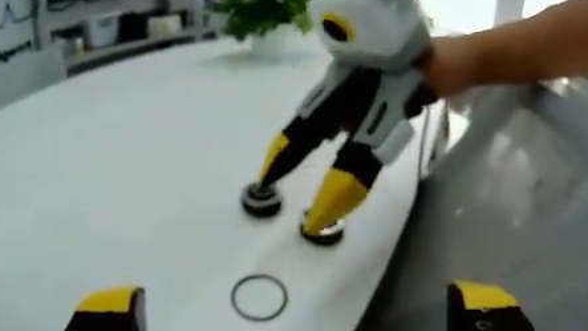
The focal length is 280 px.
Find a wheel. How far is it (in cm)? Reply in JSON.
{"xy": [259, 200], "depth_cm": 28.4}
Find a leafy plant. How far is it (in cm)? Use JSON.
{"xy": [262, 7], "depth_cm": 81.8}
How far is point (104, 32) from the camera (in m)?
1.77
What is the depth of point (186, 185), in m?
0.33
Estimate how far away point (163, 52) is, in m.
1.14
